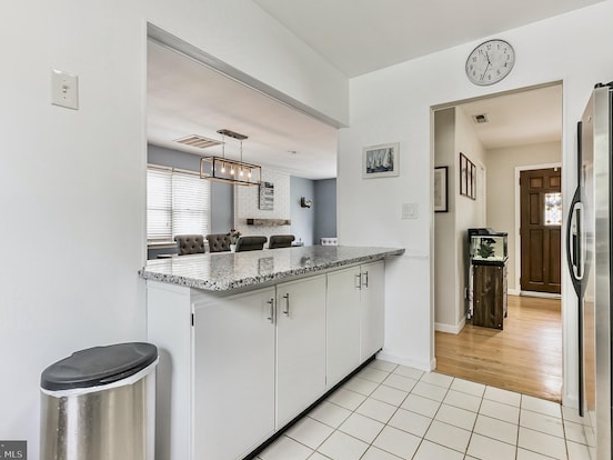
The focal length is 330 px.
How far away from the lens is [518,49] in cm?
223

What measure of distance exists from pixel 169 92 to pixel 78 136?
7.09ft

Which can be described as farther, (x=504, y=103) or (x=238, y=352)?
(x=504, y=103)

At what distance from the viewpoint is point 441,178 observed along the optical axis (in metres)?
3.60

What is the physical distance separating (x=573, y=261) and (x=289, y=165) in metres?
5.85

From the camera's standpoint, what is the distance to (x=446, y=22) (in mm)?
2182

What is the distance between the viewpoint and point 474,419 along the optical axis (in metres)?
1.93

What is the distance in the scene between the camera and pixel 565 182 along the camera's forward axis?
6.80 feet

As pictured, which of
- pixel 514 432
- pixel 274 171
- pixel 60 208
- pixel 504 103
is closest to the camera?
pixel 60 208

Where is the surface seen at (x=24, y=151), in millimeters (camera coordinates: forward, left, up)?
(1133, 977, 272)

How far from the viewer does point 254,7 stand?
200cm

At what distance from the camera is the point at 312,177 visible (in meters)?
8.92

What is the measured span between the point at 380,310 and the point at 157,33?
2.37 metres

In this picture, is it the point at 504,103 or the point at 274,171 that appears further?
the point at 274,171

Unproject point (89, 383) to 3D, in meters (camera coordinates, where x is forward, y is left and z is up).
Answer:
(0.99, 0.65, -0.46)

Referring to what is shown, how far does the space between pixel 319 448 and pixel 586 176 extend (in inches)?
72.8

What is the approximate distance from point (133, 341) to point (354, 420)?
1.29m

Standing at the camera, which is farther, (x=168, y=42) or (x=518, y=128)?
(x=518, y=128)

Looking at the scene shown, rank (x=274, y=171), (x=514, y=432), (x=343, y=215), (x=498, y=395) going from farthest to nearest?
(x=274, y=171), (x=343, y=215), (x=498, y=395), (x=514, y=432)

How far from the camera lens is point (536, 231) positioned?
531 centimetres

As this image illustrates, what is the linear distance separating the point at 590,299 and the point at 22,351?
2.26 m

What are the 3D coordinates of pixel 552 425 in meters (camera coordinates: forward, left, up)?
(1.88, -1.40, -1.11)

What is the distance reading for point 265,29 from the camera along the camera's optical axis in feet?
6.89
